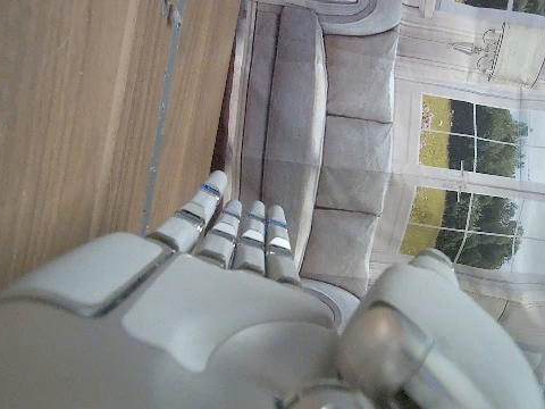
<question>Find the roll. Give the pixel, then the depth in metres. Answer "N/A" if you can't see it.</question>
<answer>N/A</answer>
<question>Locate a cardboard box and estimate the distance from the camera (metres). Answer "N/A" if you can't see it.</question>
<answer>N/A</answer>
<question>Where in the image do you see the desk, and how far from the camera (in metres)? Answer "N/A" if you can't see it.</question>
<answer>(42, 135), 0.156m</answer>
